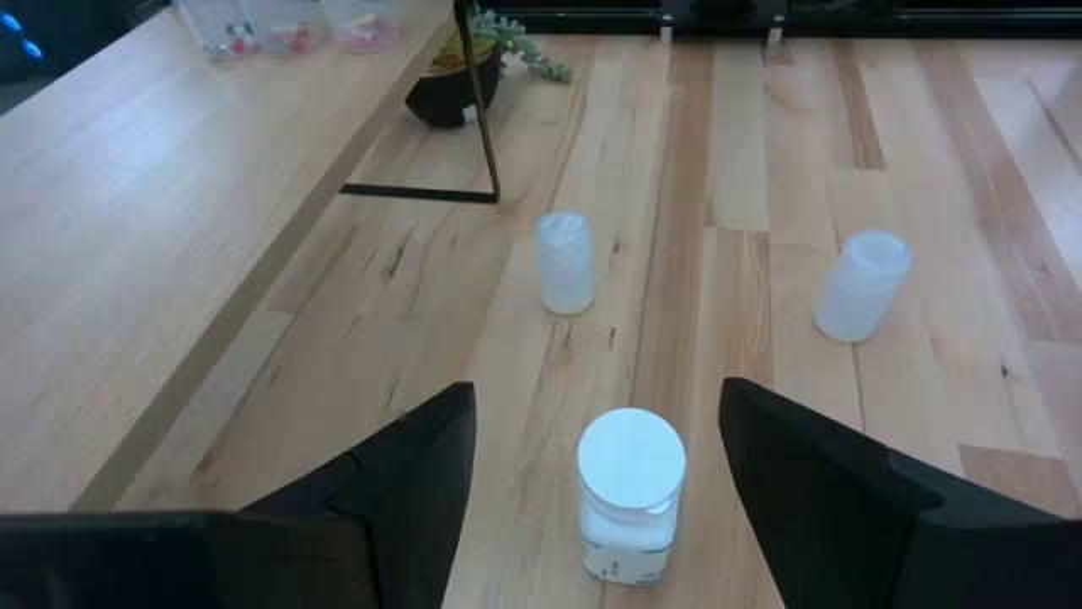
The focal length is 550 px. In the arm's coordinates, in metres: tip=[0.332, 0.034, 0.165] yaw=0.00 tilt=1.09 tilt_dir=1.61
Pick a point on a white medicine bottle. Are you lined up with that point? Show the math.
White medicine bottle: at (631, 496)
Going straight down, the gripper lands: below the image
Error right in the image ≈ 0.012 m
Error up in the image ≈ 0.021 m
Image right, in the arm's axes = (cos(yaw), sin(yaw)) = (cos(0.00), sin(0.00)) = (1.000, 0.000)
Image up, in the arm's axes = (-sin(yaw), cos(yaw)) = (0.000, 1.000)
Move = error right × image right + error up × image up = 0.012 × (1.000, 0.000) + 0.021 × (0.000, 1.000) = (0.012, 0.021) m
New position = tip + move = (0.332, 0.034) + (0.012, 0.021) = (0.344, 0.055) m
Distance to move = √(0.012² + 0.021²) = 0.024 m
Lined up (within 0.02 m)? 0.024 ≥ 0.02, so no
